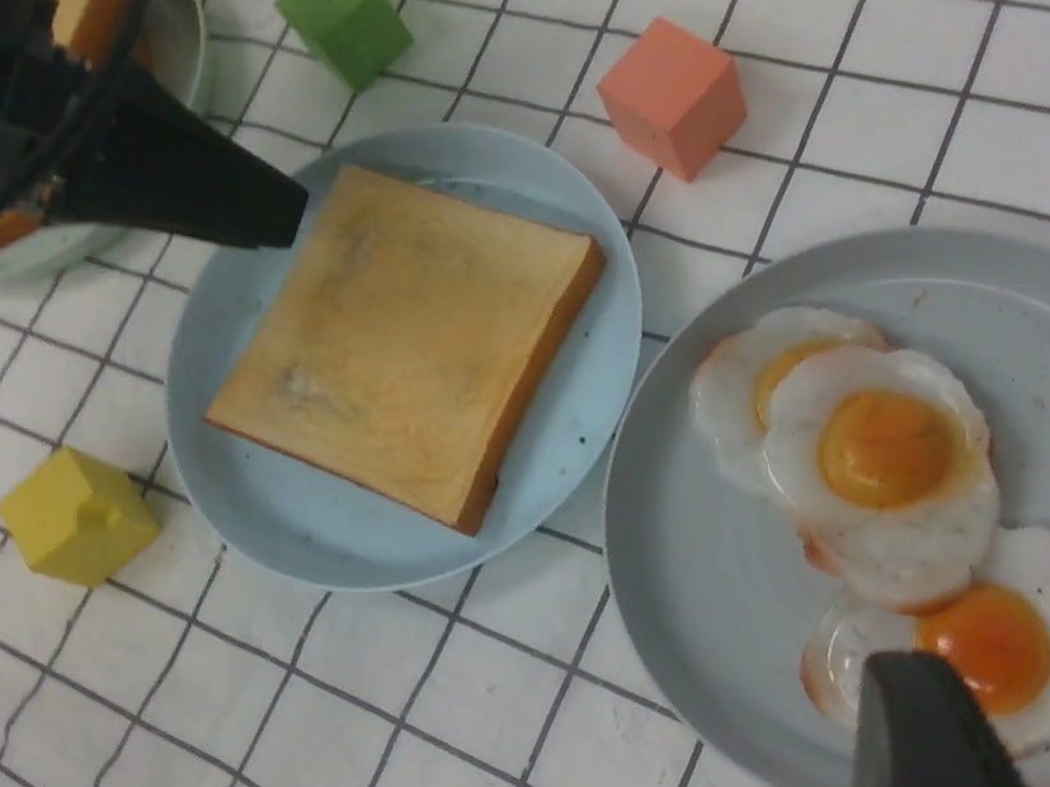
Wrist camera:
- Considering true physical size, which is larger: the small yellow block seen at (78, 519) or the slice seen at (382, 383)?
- The slice.
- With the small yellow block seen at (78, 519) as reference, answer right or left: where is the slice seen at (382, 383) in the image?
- Right.
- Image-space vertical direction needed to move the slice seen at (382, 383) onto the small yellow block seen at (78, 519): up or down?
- Down.
